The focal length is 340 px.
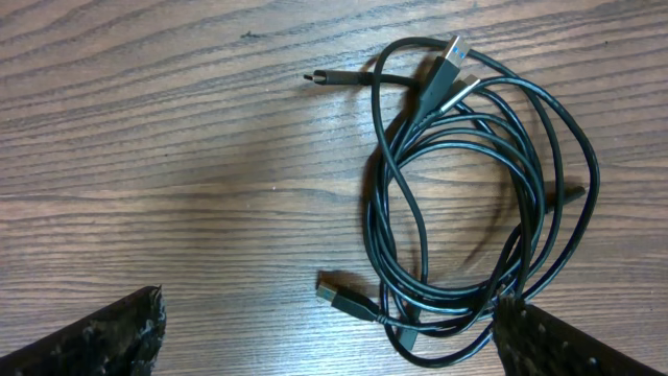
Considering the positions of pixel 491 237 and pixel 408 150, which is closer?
pixel 408 150

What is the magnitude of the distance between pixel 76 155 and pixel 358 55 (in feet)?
0.576

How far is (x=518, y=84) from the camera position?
0.204 meters

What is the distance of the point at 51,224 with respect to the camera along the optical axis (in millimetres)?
202

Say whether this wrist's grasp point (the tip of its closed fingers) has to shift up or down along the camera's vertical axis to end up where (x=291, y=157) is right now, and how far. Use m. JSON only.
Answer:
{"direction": "up", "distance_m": 0.053}

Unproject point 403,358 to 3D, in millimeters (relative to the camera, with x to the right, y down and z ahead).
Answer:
(48, 121, 240)

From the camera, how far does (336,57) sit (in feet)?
0.659

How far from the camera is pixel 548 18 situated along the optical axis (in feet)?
0.683

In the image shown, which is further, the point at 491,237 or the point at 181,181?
the point at 491,237

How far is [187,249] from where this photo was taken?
21.2cm

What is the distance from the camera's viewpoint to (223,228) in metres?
0.212

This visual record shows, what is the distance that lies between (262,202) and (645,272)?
28.0cm

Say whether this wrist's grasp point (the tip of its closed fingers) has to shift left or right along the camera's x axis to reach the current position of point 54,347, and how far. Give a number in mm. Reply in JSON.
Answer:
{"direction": "left", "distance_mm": 49}

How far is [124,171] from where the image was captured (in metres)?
0.201

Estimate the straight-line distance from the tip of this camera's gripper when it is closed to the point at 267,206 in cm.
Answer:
12.6

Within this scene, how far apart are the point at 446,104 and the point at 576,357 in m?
0.152

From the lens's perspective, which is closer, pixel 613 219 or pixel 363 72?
pixel 363 72

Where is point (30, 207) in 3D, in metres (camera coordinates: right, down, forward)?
(-0.180, 0.011, 0.199)

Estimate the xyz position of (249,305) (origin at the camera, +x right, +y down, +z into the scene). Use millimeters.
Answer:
(-56, 77, 222)

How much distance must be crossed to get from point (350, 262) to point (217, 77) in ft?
0.460

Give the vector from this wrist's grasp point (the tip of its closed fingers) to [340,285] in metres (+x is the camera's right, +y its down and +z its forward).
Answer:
(0.005, 0.030, 0.129)

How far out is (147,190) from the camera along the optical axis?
8.02 inches

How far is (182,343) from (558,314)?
266 millimetres

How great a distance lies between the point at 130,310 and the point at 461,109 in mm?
198

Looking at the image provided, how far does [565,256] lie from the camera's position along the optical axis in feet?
0.700
